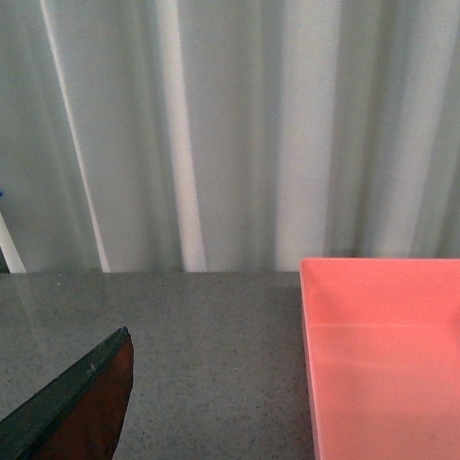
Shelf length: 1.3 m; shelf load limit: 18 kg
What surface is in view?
A grey speckled tabletop

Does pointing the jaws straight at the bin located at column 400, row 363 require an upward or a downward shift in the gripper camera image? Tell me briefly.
Down, in the image.

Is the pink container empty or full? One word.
Empty

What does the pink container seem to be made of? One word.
Plastic

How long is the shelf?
1.3 m

